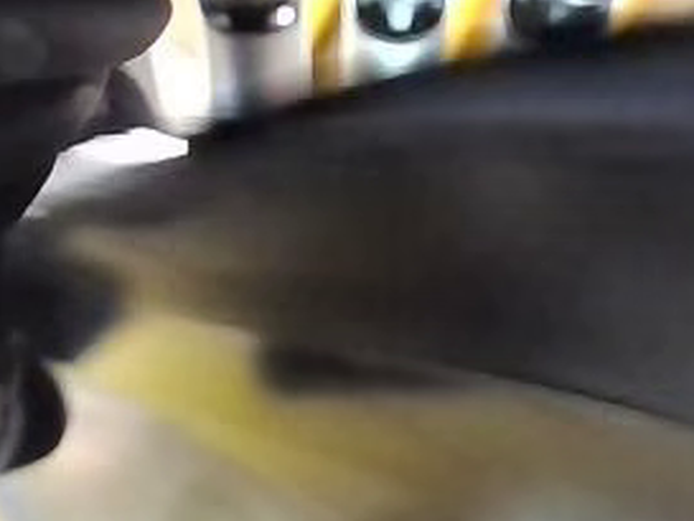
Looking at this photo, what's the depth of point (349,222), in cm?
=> approx. 10.5 cm
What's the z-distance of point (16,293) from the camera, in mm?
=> approx. 92 mm
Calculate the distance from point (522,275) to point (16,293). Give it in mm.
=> approx. 60 mm
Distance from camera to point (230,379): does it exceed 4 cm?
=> yes
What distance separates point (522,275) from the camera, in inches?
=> approx. 3.4 in
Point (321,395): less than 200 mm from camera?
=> yes
